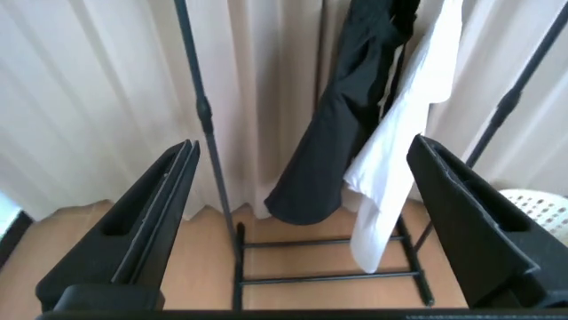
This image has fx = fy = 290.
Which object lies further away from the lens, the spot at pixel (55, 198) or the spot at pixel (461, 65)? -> spot at pixel (55, 198)
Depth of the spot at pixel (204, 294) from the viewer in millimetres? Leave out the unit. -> 1169
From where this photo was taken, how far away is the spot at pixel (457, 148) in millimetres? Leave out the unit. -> 1133
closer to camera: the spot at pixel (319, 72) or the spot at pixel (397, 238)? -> spot at pixel (319, 72)
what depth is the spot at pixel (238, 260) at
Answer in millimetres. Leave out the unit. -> 1254
